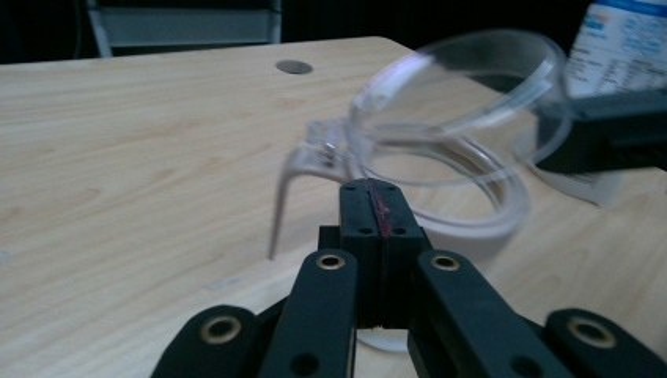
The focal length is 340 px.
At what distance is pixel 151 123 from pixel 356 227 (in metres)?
0.286

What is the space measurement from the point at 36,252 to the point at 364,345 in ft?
0.620

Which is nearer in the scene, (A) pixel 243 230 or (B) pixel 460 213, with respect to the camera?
(A) pixel 243 230

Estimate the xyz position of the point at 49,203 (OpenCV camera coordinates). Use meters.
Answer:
(-0.183, 0.009, 0.218)

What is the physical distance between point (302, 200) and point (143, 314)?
0.124m

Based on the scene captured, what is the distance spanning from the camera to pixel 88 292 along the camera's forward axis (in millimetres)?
178

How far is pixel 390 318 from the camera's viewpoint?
0.082 m

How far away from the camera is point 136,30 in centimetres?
137.2

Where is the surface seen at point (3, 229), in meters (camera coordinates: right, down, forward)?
(-0.193, 0.023, 0.199)

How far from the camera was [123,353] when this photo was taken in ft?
0.518

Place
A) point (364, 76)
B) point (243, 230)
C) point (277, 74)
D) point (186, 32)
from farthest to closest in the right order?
point (186, 32) → point (364, 76) → point (277, 74) → point (243, 230)

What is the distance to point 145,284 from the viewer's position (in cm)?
18.6

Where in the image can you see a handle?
(280, 199)

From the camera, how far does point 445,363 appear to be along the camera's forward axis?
2.46 inches

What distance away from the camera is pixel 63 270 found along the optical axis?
18.5 cm

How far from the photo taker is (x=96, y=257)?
0.194m

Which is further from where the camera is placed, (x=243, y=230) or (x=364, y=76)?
(x=364, y=76)

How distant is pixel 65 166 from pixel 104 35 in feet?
4.541
